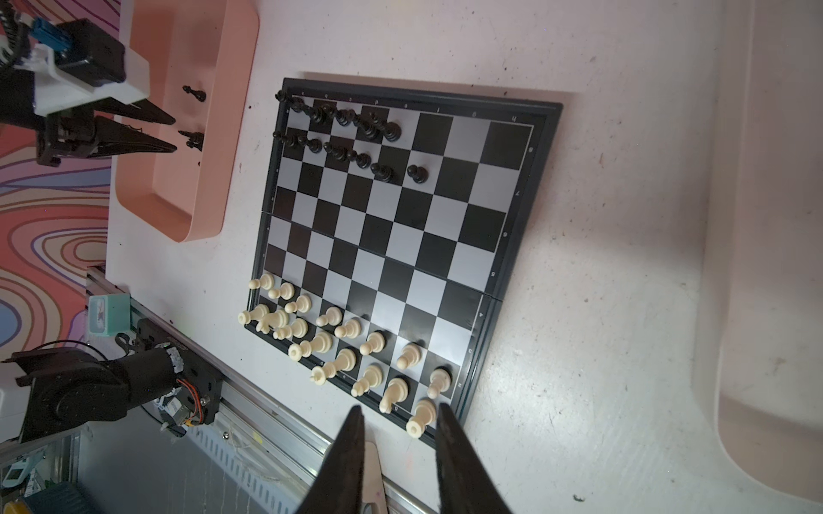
### Is the gripper's aim off from the board at 398,250 by more than 3 cm? Answer yes or no.
no

### Judging by the photo, are the gripper fingertips left of the black chessman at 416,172 or right of it?
left

### With the black chessman as the fixed target, is the board at 398,250 moved down or up in the image?
up

